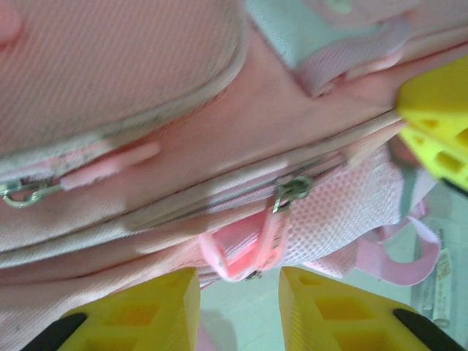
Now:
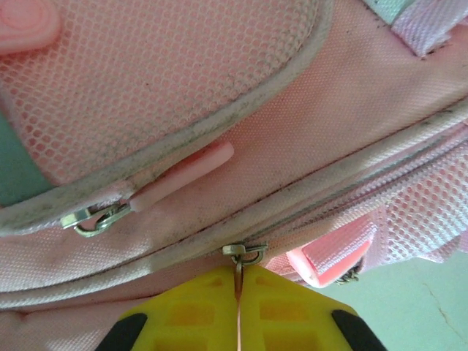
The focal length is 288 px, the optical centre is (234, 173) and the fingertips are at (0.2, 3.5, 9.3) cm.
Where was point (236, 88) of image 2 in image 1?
[163, 96]
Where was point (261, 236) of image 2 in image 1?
[176, 221]
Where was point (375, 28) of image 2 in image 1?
[281, 73]
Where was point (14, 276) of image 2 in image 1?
out of view
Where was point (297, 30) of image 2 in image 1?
[218, 60]
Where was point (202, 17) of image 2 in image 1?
[144, 38]
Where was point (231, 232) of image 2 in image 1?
[151, 217]
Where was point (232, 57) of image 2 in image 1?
[163, 73]
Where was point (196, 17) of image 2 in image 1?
[138, 37]
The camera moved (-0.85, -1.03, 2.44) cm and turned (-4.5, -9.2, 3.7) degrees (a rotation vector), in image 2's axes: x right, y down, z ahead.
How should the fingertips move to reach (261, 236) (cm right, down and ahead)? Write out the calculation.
Same point in image 1: (176, 221)
Lens distortion: small
With the camera's turn undone = (176, 221) rotated by (4.5, 9.2, -3.7) degrees = (226, 199)
Disparity in y = 199 - 236 = -37 px
Pixels from centre = 199 - 173 = 26 px
Depth = (focal length × move down - pixels from centre × move ahead) / disparity = (288 × (-1.03) - 26 × 2.44) / (-37) = (-296.64 - 63.44) / (-37) = -360.08 / (-37) = 9.7 cm
Right of the camera = (x - centre x) × depth / focal length = (261 - 234) × 9.7 / 288 = 0.9 cm
Down from the camera = (y - centre y) × depth / focal length = (236 - 173) × 9.7 / 288 = 2.1 cm
From the fingertips = (right, down, depth) - fingertips = (0.9, 2.1, 9.7) - (0.2, 3.5, 9.3) = (0.7, -1.4, 0.4) cm
Between the fingers? maybe
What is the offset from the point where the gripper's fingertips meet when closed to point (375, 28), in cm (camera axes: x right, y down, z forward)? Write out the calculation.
Same point in image 1: (281, 73)
Lens distortion: small
With the camera's turn undone = (281, 73) rotated by (4.5, 9.2, -3.7) degrees = (325, 38)
Disparity in x = 325 - 375 = -50 px
Pixels from centre = 325 - 234 = 91 px
Depth = (focal length × move right - pixels from centre × move ahead) / disparity = (288 × (-0.85) - 91 × 2.44) / (-50) = (-244.8 - 222.04) / (-50) = -466.84 / (-50) = 9.3 cm
Right of the camera = (x - centre x) × depth / focal length = (375 - 234) × 9.3 / 288 = 4.6 cm
Down from the camera = (y - centre y) × depth / focal length = (28 - 173) × 9.3 / 288 = -4.7 cm
From the fingertips = (right, down, depth) - fingertips = (4.6, -4.7, 9.3) - (0.2, 3.5, 9.3) = (4.4, -8.2, 0.0) cm
Between the fingers? no
